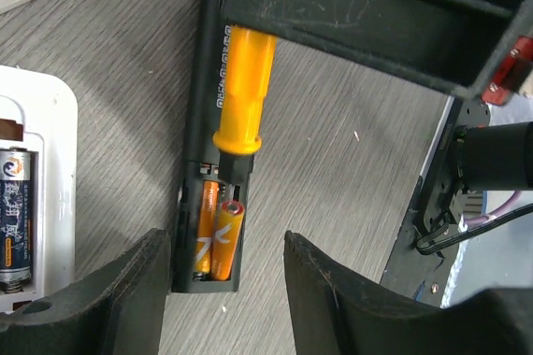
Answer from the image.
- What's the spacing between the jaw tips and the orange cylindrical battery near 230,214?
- 1.4 cm
